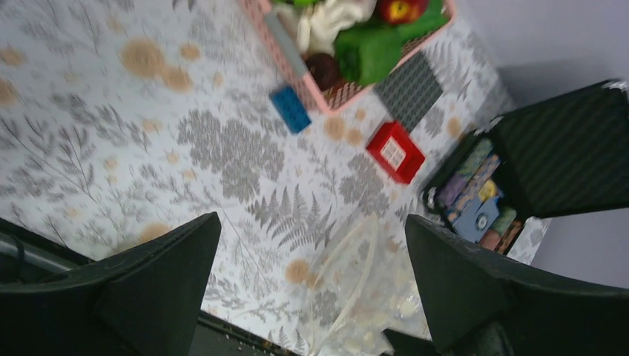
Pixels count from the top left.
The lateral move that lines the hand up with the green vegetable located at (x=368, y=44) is 0.066 meters right.
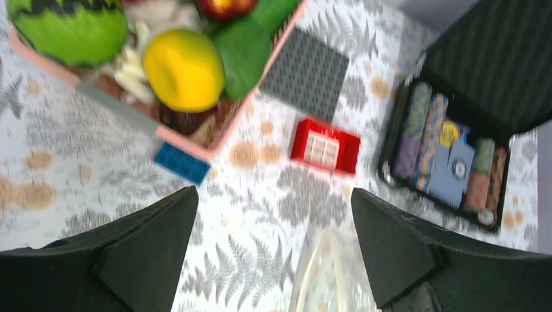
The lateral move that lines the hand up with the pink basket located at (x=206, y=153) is 0.072 meters left.
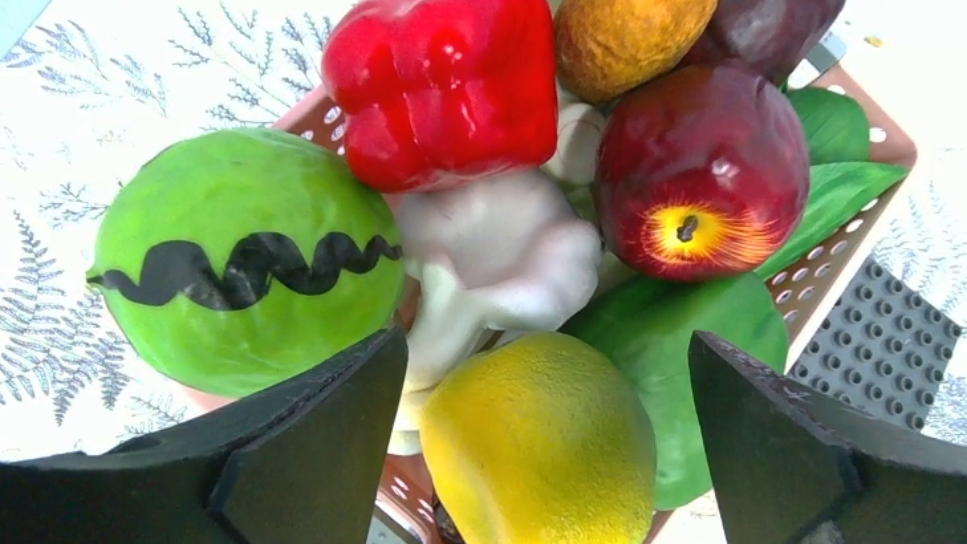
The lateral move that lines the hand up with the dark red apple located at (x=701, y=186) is 0.047 meters right.
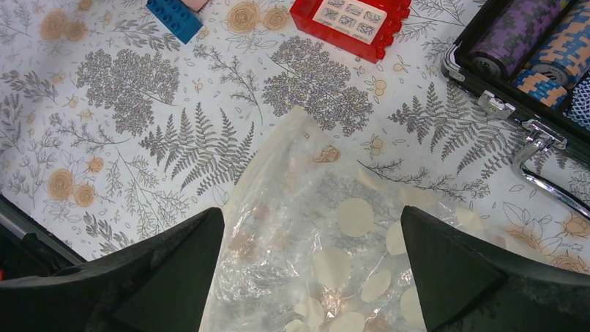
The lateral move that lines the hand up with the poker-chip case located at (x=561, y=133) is 0.193 meters right.
